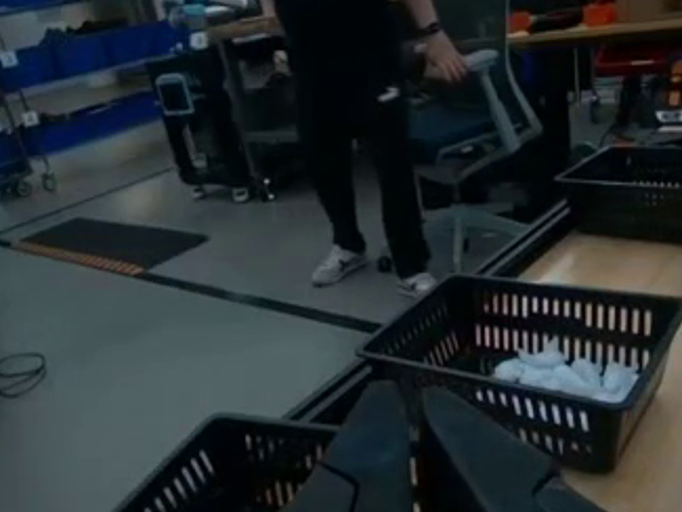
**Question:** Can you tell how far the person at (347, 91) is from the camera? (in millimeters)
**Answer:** 2107mm

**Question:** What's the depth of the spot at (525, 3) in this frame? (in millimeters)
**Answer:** 3689mm

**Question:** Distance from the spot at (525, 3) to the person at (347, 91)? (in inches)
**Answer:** 80.5in

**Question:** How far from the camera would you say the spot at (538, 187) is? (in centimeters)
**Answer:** 288.2cm

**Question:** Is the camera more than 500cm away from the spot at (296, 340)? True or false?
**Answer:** false

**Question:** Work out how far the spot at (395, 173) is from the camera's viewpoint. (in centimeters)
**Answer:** 225.5cm

